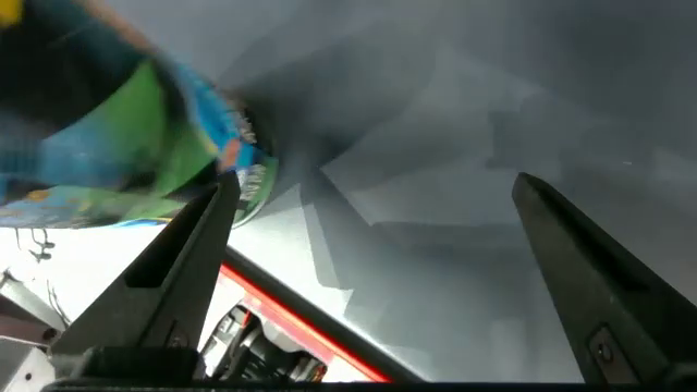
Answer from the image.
Operator: Let me know the depth of the can at x=120, y=142.
[a] 43 millimeters
[b] 22 millimeters
[c] 85 millimeters
Robot: [c] 85 millimeters
Operator: How much distance separates the camera from the point at x=626, y=143?
[a] 147 millimeters
[b] 81 millimeters
Robot: [a] 147 millimeters
Operator: If I'm looking through this camera, how far away is the point at x=588, y=244?
[a] 49 millimeters
[b] 90 millimeters
[c] 168 millimeters
[d] 26 millimeters
Robot: [b] 90 millimeters
Operator: Give me the range from the camera to the point at x=457, y=228.
[a] 71 millimeters
[b] 153 millimeters
[c] 33 millimeters
Robot: [b] 153 millimeters
Operator: distance from camera to the point at x=398, y=207?
[a] 159 millimeters
[b] 277 millimeters
[c] 91 millimeters
[d] 485 millimeters
Robot: [a] 159 millimeters
Operator: Let me know the depth of the point at x=123, y=92.
[a] 415 millimeters
[b] 242 millimeters
[c] 142 millimeters
[d] 83 millimeters
Robot: [d] 83 millimeters
Operator: 70 millimeters — is the point at x=315, y=111 closer than that to the camera?
[a] No
[b] Yes
Robot: [a] No
Operator: What is the distance between the camera and the point at x=461, y=360?
[a] 147 millimeters
[b] 81 millimeters
Robot: [a] 147 millimeters
